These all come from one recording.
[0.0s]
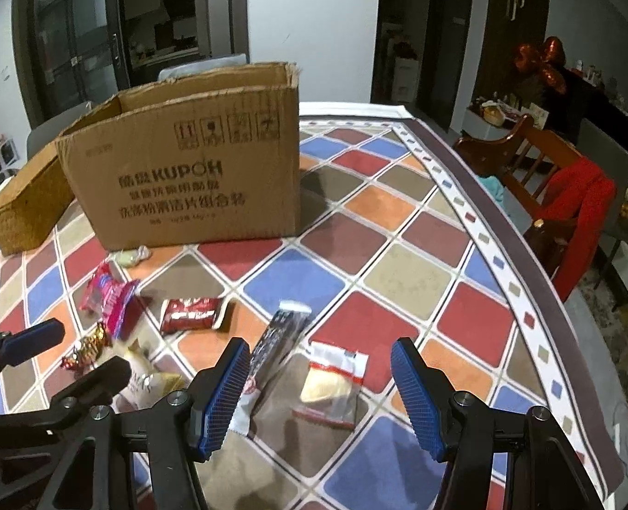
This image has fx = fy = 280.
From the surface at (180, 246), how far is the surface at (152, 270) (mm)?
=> 41
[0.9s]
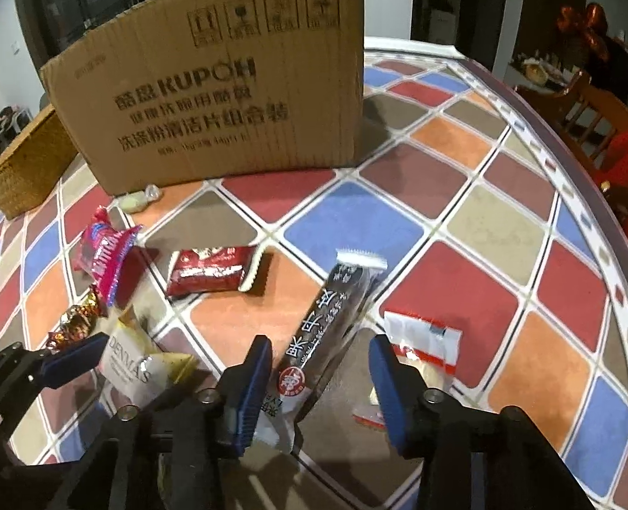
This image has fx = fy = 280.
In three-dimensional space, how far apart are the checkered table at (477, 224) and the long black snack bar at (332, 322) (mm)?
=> 124
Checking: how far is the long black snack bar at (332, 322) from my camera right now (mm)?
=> 126
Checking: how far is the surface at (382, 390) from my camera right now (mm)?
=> 90
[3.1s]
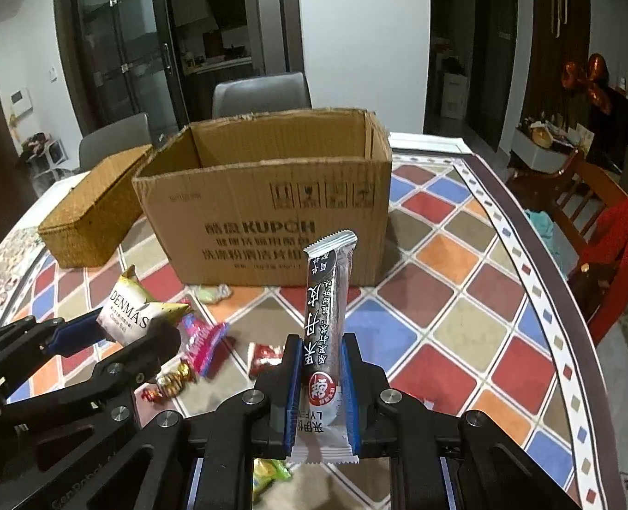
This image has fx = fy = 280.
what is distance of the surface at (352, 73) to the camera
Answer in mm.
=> 1141
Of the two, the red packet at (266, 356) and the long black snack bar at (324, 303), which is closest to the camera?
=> long black snack bar
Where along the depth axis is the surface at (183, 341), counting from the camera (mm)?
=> 243
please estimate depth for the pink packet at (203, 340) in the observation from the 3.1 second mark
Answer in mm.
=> 241
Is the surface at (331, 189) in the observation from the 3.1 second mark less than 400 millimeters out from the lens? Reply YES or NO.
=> YES
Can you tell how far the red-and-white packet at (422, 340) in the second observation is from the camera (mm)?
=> 127
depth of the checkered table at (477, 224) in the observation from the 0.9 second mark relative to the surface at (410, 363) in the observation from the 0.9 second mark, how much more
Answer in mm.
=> 55
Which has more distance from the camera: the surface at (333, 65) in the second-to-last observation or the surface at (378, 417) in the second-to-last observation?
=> surface at (333, 65) in the second-to-last observation
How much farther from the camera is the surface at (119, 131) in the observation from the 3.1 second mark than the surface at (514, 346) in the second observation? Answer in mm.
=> 630
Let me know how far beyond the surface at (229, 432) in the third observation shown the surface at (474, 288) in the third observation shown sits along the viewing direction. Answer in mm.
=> 228
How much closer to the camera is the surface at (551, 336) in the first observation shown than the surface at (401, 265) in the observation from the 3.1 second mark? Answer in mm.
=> 127
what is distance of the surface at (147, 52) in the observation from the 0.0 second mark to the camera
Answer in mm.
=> 2503
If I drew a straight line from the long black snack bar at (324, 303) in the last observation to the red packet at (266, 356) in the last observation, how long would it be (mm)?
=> 143
